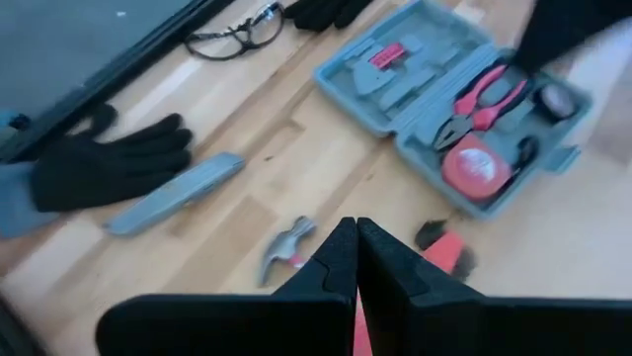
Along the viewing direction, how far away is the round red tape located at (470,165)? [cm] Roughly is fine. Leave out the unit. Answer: 31
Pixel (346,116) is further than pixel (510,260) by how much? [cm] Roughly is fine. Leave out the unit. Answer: 8
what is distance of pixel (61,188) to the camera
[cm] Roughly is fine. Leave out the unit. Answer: 33
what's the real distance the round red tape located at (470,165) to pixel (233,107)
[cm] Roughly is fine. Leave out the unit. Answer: 27
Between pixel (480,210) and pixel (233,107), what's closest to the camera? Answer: pixel (480,210)
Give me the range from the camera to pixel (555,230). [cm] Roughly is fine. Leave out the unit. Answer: 31
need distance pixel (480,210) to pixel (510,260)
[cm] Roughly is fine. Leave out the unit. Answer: 5
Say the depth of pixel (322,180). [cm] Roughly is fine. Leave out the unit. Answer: 34
